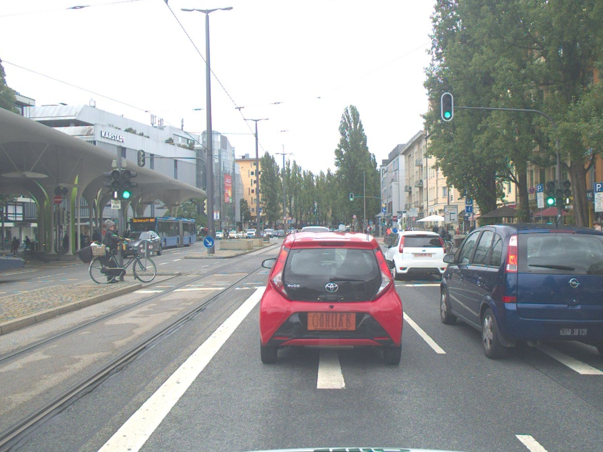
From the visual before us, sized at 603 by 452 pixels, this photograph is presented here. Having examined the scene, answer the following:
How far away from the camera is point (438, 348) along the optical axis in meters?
7.69

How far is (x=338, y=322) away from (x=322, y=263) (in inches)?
52.6

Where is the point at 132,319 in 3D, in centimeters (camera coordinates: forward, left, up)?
(1026, 280, -149)

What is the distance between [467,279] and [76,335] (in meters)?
5.66

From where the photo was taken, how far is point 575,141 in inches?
823

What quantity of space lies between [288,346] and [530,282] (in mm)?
2773

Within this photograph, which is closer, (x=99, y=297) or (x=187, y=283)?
(x=99, y=297)

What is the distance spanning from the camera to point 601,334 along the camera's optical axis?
6.57 m

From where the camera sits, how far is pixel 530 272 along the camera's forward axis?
668cm

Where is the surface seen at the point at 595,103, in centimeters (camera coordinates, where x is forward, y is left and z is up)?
(2007, -992, 394)

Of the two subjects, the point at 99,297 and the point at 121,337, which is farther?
the point at 99,297

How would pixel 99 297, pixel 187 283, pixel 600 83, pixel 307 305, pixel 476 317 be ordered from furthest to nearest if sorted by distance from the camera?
1. pixel 600 83
2. pixel 187 283
3. pixel 99 297
4. pixel 476 317
5. pixel 307 305

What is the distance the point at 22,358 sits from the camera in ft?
23.9

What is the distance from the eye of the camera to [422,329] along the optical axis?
922 centimetres

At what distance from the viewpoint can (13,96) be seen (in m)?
80.8

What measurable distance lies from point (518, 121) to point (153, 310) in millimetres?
26193

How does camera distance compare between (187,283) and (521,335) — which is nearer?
(521,335)

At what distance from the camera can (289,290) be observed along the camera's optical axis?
254 inches

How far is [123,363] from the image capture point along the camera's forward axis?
701 centimetres

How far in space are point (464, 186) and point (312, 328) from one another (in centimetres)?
4179

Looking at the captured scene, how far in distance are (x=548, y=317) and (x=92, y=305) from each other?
9.14m

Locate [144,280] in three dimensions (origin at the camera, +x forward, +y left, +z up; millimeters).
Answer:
(17470, 4436, -1471)

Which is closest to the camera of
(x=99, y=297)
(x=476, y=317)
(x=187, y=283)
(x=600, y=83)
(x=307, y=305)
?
(x=307, y=305)
